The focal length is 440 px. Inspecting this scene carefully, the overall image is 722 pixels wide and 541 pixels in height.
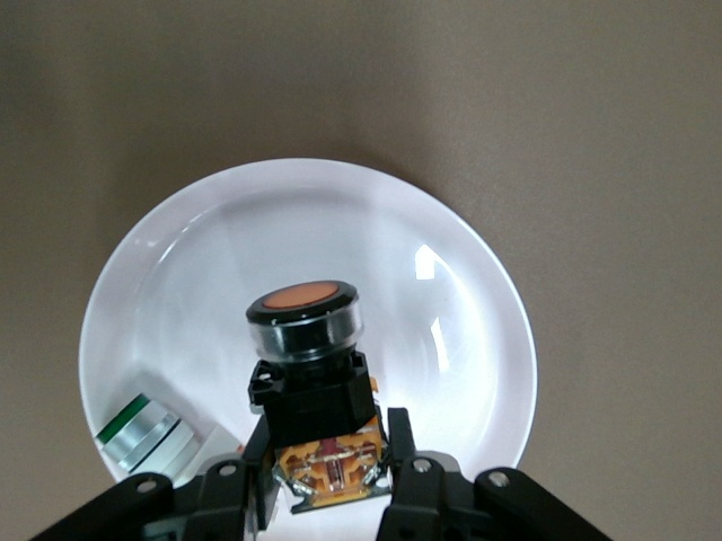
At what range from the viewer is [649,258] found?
0.182 meters

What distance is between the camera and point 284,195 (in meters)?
0.171

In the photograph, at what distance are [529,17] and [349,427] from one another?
0.162 m

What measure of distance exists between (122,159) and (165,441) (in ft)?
0.379

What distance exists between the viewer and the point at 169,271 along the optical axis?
0.589ft

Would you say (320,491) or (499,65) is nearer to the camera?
(320,491)

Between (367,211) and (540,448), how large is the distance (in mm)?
136

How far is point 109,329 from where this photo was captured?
17.8cm

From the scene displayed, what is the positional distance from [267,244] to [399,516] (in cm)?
11.8

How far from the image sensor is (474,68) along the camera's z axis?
6.63 inches

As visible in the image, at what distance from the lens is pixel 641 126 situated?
0.563 ft

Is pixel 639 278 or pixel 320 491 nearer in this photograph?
pixel 320 491

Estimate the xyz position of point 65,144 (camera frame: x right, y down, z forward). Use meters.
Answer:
(-0.121, -0.052, 0.176)

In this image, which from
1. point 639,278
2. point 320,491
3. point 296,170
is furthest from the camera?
point 639,278

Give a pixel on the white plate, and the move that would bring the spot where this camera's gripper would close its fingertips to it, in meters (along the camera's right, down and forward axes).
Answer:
[451,338], offset (0.048, -0.032, 0.021)

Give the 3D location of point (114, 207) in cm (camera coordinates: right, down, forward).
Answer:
(-10.4, -2.7, 18.1)

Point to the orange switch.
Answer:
[310,372]

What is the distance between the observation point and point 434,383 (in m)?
0.190

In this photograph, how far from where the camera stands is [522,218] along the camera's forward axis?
0.180 m
